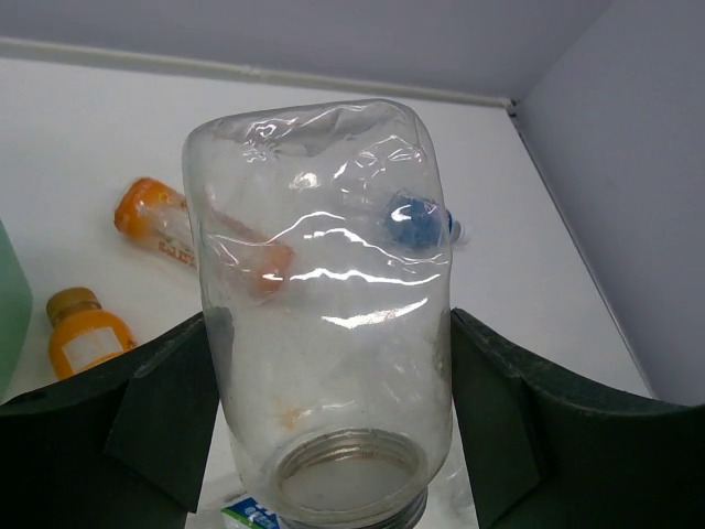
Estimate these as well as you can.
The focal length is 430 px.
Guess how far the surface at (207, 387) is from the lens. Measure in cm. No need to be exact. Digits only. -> 12
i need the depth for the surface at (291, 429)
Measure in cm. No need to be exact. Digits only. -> 12
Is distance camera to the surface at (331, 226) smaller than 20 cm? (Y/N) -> Y
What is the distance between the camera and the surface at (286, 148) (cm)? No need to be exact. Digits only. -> 13
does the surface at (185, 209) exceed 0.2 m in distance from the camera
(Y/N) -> Y
